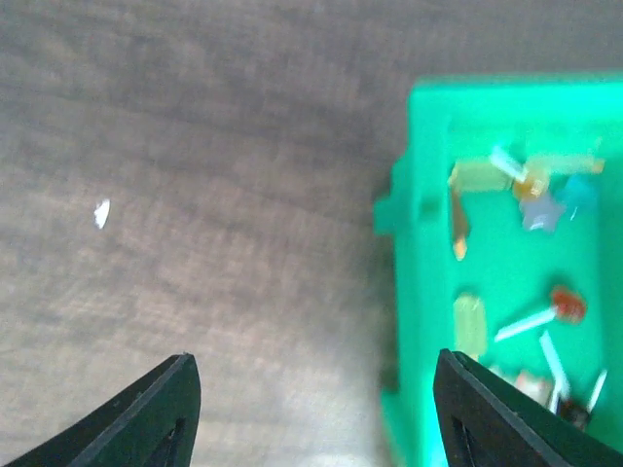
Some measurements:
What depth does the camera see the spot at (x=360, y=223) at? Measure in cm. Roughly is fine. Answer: 19
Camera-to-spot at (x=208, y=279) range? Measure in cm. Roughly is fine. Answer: 19
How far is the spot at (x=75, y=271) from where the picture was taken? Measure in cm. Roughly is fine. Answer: 19
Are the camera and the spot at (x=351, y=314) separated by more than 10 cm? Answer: yes
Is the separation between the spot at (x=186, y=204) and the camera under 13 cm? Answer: no
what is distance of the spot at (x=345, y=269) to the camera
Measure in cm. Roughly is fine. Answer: 19
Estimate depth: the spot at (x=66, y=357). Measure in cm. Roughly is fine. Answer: 19
